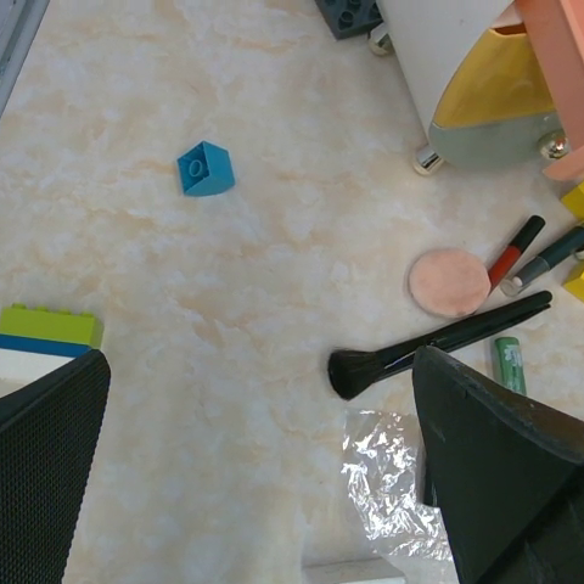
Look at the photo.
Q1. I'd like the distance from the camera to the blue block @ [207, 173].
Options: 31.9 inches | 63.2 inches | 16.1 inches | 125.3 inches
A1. 16.1 inches

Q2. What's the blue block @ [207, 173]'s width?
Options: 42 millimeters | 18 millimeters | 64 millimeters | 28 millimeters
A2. 42 millimeters

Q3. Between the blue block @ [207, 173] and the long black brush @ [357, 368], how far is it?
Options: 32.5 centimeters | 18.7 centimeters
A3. 18.7 centimeters

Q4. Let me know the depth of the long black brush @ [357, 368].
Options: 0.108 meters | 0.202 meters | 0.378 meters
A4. 0.378 meters

